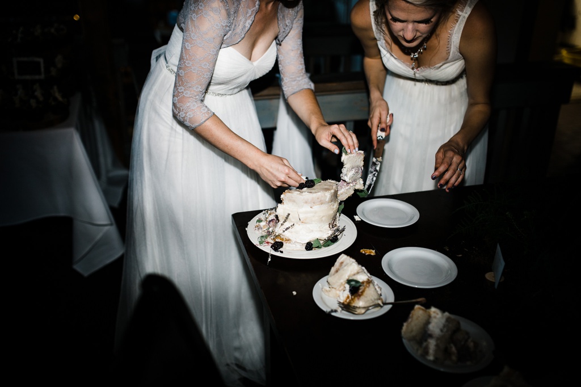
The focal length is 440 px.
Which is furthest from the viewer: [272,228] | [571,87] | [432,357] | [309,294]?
[571,87]

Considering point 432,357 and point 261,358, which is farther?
point 261,358

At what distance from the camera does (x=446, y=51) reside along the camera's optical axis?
2.13m

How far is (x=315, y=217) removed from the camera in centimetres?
153

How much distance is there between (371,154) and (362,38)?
2.12ft

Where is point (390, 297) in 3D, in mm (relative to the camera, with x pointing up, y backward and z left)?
(-307, -1302, -293)

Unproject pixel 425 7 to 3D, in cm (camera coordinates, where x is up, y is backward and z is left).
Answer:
(77, -182, -56)

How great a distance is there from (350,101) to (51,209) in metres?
2.16

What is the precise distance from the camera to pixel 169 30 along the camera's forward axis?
271 inches

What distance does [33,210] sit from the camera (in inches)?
118

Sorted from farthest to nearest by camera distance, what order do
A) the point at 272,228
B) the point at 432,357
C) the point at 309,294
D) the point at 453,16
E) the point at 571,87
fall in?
1. the point at 571,87
2. the point at 453,16
3. the point at 272,228
4. the point at 309,294
5. the point at 432,357

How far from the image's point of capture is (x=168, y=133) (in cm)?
205

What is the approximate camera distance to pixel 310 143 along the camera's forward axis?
2.78 m

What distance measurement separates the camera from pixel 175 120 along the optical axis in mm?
2043

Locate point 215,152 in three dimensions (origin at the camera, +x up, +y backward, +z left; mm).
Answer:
(193, -2100, 355)

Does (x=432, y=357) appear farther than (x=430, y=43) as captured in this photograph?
No

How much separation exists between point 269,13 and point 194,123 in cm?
63

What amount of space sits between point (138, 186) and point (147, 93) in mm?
445

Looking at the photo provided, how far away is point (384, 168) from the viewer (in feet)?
8.66

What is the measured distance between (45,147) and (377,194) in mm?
2185

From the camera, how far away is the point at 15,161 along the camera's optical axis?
2865mm

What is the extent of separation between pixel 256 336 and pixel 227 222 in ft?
2.13

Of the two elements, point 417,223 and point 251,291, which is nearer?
point 417,223
